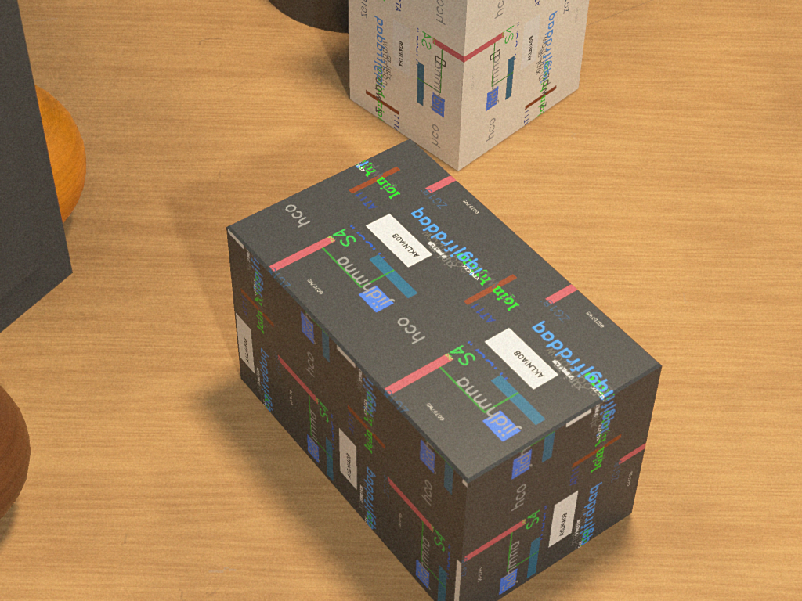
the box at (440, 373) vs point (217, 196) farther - point (217, 196)
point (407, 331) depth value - 449 mm
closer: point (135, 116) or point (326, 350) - point (326, 350)
